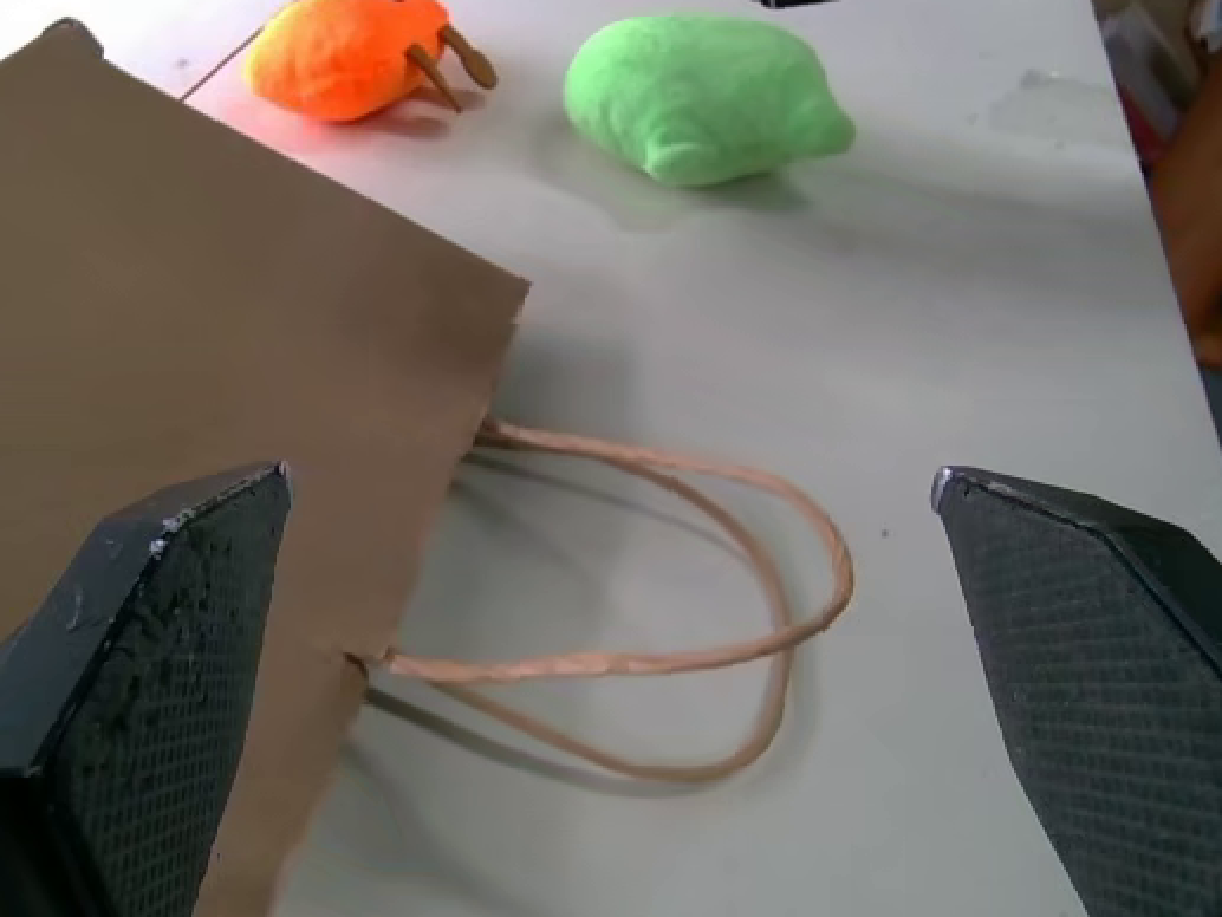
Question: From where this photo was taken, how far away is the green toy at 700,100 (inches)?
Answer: About 12.9 in.

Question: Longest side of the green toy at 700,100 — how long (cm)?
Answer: About 9.7 cm.

